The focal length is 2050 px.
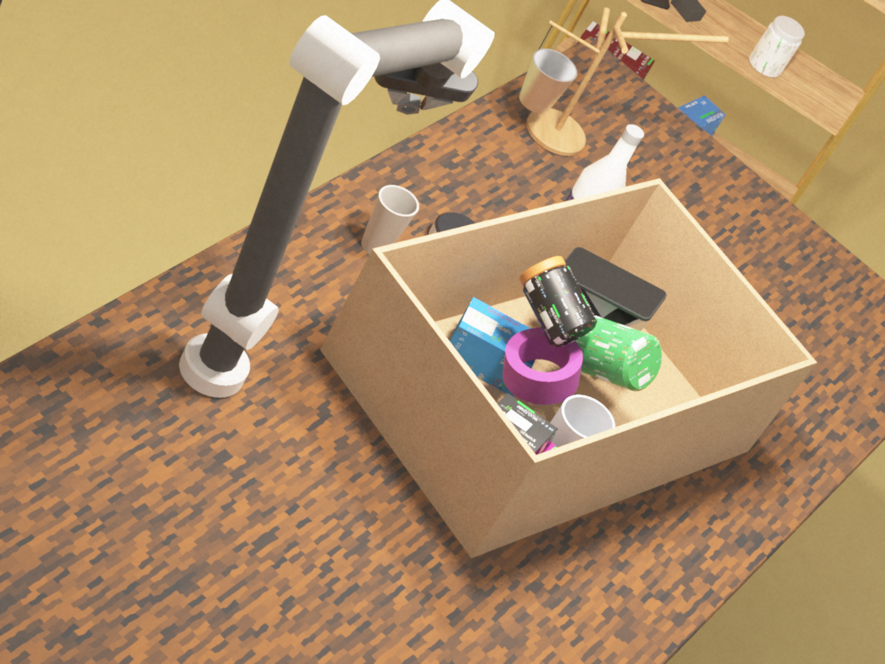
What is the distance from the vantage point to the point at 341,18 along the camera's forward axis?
4.835 m

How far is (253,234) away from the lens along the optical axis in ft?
8.770

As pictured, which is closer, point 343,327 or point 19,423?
point 19,423

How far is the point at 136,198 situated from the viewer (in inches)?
163.50

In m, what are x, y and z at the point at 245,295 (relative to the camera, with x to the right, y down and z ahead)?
(-0.264, -0.049, 2.760)

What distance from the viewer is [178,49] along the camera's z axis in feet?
14.849

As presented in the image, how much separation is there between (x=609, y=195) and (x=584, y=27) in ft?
6.882

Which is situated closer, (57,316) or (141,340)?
(141,340)

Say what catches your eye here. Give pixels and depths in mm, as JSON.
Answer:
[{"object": "box", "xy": [486, 341], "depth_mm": 3078}, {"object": "jar", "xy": [620, 355], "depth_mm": 3000}]

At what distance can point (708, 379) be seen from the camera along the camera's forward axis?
3279mm

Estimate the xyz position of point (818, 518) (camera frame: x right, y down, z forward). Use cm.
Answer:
(78.8, 39.1, 430.6)

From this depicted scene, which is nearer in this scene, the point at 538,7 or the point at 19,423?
the point at 19,423

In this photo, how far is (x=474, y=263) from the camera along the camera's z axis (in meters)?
3.098

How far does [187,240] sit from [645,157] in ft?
3.248

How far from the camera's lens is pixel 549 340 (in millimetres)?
2998

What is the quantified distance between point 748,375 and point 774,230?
0.555 m

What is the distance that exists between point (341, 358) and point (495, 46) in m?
2.148

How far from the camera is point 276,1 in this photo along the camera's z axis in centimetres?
478.3
